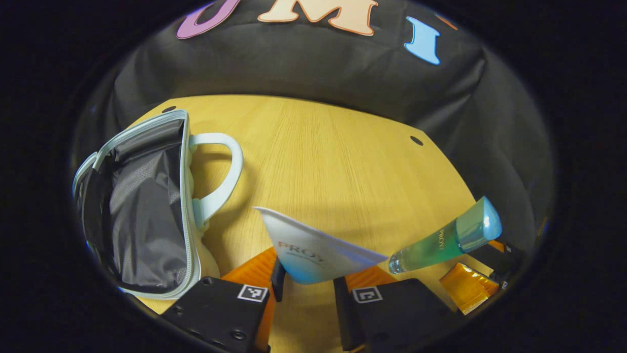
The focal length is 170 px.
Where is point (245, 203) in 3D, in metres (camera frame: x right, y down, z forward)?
(-0.086, 0.038, 0.191)

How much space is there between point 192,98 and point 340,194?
64.7cm

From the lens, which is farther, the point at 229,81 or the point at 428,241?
the point at 229,81

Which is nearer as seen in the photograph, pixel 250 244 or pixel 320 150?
pixel 250 244

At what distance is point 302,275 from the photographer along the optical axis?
95mm

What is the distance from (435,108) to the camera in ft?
1.516

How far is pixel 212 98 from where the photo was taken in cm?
42.2

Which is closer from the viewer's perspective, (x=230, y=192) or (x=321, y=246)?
(x=321, y=246)

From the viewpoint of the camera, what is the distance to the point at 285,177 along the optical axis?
0.236m

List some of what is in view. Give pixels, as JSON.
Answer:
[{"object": "open suitcase", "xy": [139, 209]}]

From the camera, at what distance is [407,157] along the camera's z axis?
13.97 inches

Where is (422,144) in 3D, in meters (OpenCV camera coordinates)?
(0.363, -0.124, 0.447)

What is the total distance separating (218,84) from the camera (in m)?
0.408

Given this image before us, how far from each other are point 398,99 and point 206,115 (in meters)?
0.605

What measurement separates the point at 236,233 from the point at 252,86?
1.677 ft

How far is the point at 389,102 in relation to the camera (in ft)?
1.554

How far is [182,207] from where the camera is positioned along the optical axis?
9.7 cm

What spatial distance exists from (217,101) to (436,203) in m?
0.664
